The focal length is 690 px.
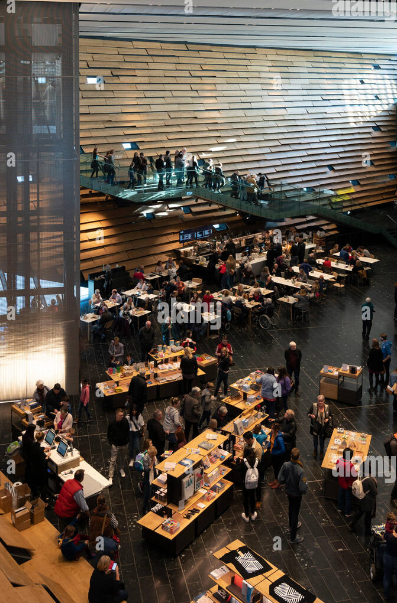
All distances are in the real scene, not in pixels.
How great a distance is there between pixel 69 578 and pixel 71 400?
5804mm

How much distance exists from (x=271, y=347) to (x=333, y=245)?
36.1 feet

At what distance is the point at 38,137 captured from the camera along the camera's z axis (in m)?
13.3

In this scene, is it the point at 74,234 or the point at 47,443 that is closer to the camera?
the point at 47,443

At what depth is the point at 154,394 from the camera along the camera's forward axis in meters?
13.4

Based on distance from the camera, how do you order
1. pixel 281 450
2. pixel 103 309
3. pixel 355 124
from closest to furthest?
pixel 281 450 → pixel 103 309 → pixel 355 124

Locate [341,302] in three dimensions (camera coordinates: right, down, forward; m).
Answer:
(4.05, 0.04, 19.67)

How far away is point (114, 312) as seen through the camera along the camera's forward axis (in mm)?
17143

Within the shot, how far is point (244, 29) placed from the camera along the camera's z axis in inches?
761

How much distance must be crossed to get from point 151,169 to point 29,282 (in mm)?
6663

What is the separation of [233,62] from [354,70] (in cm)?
661

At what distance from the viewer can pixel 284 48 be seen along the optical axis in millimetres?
26295

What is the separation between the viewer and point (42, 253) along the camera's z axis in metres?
13.6

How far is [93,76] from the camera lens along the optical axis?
69.6ft

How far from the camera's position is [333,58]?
2820 cm

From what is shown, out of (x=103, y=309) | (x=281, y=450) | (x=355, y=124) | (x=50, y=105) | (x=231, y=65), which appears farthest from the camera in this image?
(x=355, y=124)

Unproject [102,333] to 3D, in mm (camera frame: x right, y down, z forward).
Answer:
(-2297, 777, 16344)

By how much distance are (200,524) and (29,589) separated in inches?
110

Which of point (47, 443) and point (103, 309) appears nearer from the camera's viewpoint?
point (47, 443)

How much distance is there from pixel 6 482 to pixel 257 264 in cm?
1332

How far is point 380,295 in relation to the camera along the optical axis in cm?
2043

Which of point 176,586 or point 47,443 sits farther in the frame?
point 47,443

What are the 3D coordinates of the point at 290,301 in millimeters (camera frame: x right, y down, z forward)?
(2388, 5, 18001)
